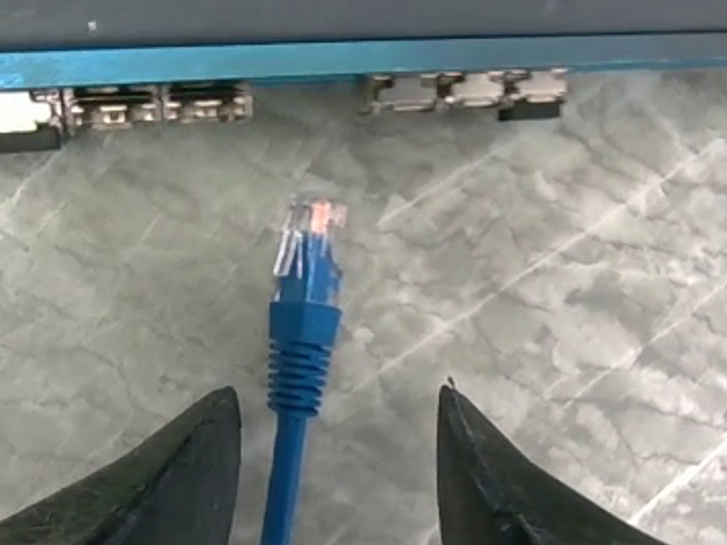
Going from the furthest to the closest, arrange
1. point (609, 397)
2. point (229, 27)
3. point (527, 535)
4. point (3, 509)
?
point (609, 397) > point (3, 509) > point (229, 27) > point (527, 535)

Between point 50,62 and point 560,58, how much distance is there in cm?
8.1

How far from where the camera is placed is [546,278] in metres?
0.191

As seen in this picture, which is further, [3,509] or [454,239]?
[454,239]

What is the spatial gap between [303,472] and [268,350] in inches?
1.17

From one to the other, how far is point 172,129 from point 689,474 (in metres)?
0.160

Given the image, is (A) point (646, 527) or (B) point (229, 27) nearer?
(B) point (229, 27)

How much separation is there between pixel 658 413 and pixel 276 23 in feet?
0.476

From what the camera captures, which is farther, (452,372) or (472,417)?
(452,372)

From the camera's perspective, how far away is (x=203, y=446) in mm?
116

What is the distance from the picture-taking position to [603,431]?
0.202 metres

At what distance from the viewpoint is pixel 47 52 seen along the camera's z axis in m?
0.111

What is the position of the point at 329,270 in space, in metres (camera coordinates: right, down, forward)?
(-0.007, 0.000, 0.166)

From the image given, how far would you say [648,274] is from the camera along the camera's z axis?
0.201 metres

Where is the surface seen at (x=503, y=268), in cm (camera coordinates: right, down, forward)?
(3.2, -0.1, 18.7)

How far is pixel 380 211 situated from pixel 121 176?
0.054 metres

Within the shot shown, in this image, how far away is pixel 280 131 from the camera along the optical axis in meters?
0.166

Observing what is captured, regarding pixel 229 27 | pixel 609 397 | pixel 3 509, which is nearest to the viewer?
pixel 229 27

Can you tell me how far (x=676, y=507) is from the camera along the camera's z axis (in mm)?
214

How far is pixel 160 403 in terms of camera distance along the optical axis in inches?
6.46

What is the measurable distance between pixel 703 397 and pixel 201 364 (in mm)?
133

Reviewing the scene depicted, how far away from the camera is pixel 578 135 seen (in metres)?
0.189

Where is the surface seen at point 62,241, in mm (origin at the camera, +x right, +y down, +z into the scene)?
(-58, -6, 154)
